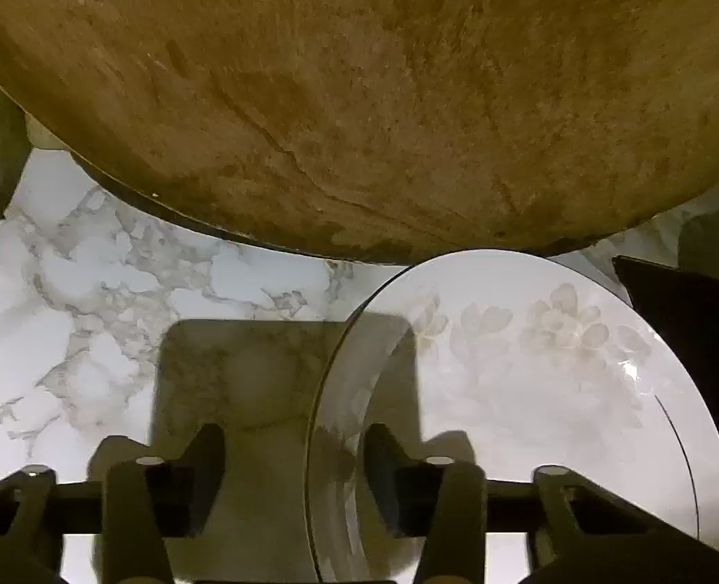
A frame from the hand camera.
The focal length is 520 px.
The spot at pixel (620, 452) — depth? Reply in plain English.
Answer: From the viewpoint of this photo, the spot at pixel (620, 452) is 7.7 inches away.
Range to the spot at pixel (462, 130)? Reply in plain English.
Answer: Seen from the camera, the spot at pixel (462, 130) lies at a depth of 7.5 inches.
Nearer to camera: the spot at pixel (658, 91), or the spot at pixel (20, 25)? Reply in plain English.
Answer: Weighing the spot at pixel (658, 91) against the spot at pixel (20, 25) for camera distance, the nearer is the spot at pixel (20, 25).
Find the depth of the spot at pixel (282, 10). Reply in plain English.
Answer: From where the picture was taken, the spot at pixel (282, 10) is about 5.4 inches away.
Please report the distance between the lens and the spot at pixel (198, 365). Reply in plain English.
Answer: From where the picture was taken, the spot at pixel (198, 365) is about 7.0 inches away.
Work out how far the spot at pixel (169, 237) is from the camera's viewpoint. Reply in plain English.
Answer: The spot at pixel (169, 237) lies at roughly 8.3 inches from the camera.
